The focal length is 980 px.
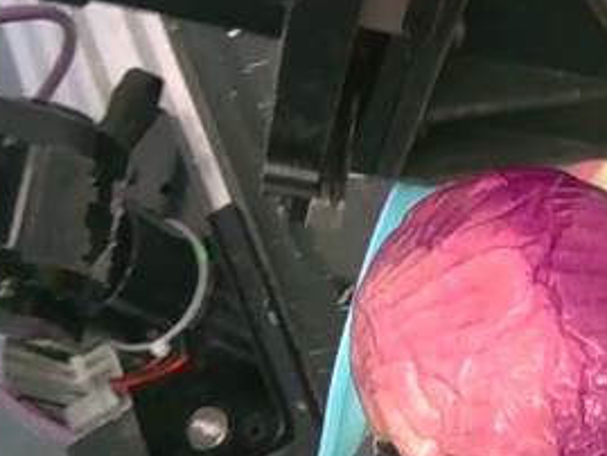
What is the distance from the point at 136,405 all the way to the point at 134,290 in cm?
7.6

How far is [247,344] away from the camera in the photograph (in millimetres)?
476

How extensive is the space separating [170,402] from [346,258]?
108 millimetres

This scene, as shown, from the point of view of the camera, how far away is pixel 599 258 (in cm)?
13.0

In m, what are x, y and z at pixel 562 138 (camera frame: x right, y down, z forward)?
(0.056, -0.020, 0.210)

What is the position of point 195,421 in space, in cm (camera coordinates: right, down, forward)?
(-4.8, 9.0, 47.4)

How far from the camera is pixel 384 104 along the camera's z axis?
0.184m

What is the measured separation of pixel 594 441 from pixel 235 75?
438 millimetres

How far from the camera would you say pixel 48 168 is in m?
0.398

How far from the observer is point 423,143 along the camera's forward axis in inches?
8.03

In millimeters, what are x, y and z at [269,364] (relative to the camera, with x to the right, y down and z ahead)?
(-14, 63, 467)

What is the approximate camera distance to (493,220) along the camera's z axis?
0.136 meters

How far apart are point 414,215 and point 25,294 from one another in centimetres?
27.8

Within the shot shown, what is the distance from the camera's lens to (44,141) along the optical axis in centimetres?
40.3

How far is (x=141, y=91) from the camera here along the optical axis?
48.7 cm

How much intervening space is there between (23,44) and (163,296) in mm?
230

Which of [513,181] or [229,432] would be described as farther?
[229,432]

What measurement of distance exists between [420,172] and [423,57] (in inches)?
1.48

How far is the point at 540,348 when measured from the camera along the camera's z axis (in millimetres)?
122
